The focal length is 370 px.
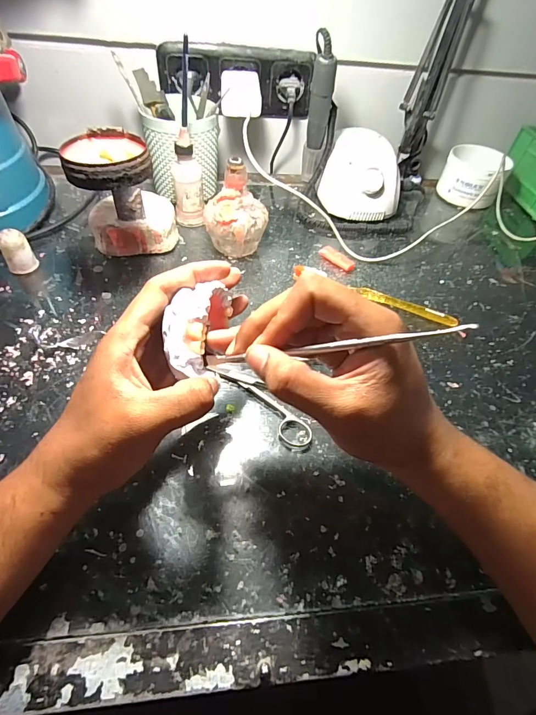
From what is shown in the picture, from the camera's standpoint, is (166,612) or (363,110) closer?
(166,612)

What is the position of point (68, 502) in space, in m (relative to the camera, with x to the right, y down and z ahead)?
(-0.110, 0.080, 0.205)

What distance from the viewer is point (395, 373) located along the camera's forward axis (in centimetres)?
18.8

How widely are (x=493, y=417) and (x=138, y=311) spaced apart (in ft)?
1.062

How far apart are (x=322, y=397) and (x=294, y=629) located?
161 mm

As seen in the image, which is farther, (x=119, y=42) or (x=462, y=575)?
(x=119, y=42)

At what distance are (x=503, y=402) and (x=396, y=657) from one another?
0.242 metres

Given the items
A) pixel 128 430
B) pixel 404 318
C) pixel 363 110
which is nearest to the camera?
pixel 128 430

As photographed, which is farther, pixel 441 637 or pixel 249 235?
pixel 249 235

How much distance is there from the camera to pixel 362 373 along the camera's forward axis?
19.0 cm

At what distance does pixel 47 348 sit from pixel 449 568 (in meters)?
0.381

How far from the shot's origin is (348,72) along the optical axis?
1.737ft

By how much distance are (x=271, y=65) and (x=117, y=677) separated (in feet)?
2.179

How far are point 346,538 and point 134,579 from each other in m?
0.148

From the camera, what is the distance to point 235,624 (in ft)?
0.767

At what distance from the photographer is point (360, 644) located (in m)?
0.232

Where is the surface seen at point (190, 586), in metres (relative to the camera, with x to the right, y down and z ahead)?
(-0.051, 0.149, 0.243)

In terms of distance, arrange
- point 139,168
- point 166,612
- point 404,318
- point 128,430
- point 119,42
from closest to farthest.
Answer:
point 128,430 < point 166,612 < point 139,168 < point 404,318 < point 119,42

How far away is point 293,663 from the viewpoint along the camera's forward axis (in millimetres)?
223

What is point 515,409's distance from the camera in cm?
35.3

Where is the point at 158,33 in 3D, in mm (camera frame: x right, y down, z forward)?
(-142, -423, 485)

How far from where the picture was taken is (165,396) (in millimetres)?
196

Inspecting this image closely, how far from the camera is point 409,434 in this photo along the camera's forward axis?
19.7 centimetres
